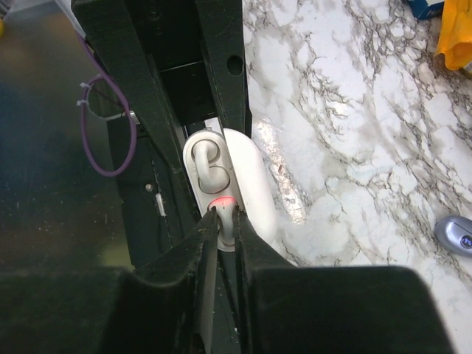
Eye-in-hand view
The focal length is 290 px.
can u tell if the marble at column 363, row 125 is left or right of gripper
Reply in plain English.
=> Right!
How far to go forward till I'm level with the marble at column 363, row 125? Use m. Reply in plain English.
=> Around 0.268 m forward.
